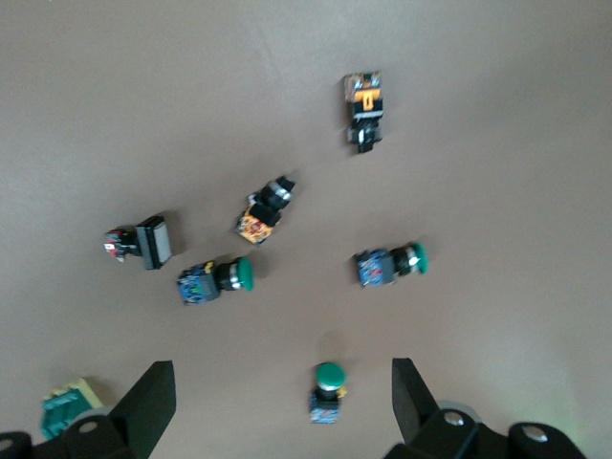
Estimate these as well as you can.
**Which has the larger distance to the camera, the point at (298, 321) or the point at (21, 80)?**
the point at (298, 321)

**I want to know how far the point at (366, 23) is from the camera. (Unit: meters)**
around 0.358 meters

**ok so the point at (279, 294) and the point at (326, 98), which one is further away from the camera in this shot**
the point at (279, 294)

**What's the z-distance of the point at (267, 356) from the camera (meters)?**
around 0.477 meters

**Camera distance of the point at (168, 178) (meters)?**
around 0.389 meters

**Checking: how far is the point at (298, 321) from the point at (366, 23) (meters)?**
around 0.341 meters

